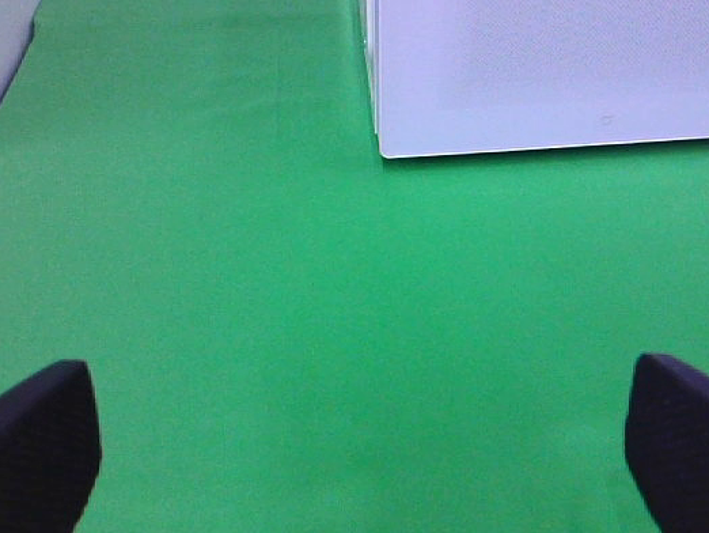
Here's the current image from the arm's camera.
Check: the point at [340, 264] nearer than 80 centimeters to camera? Reply YES or NO. YES
Estimate the true distance between the point at [275, 64] and the point at [91, 355]. (in centimeters) 32.6
Give me the depth of the point at [641, 74]. (in centimeters) 47.4
Which is further into the scene, the point at [79, 476] or the point at [565, 456]? point at [565, 456]
